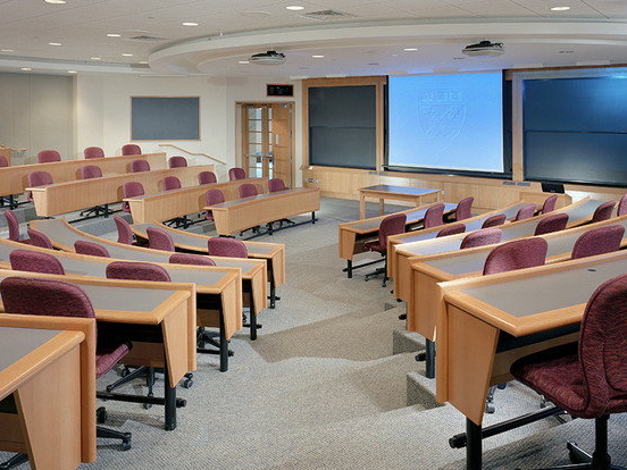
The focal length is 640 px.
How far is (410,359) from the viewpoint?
464 centimetres

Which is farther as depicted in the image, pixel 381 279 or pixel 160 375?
pixel 381 279

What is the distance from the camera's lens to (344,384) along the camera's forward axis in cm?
444

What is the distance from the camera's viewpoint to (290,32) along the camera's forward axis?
29.2 feet

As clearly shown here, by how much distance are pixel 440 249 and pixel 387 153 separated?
9846 mm

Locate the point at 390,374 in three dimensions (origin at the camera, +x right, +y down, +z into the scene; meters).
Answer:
(0.54, 0.98, 4.46)

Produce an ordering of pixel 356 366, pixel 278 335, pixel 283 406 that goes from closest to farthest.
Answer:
pixel 283 406, pixel 356 366, pixel 278 335

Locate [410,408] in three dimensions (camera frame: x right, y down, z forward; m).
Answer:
(0.55, 0.98, 3.59)

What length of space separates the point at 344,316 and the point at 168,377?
3.35m

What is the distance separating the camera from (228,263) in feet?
18.7

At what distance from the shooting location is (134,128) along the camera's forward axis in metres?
16.4

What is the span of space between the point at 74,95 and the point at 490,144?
10.4m

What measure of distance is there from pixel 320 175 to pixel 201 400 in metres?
12.1

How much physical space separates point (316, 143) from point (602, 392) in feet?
47.1

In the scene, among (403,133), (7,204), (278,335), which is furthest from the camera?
(403,133)

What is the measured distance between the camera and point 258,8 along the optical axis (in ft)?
24.1

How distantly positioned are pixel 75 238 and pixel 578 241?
5.25 metres

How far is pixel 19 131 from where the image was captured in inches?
613

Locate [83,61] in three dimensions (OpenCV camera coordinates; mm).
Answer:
(-5225, -3935, 14491)

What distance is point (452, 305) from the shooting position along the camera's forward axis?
2465mm

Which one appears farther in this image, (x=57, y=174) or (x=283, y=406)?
(x=57, y=174)

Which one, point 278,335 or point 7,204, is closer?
point 278,335

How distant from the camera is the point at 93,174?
12144 mm
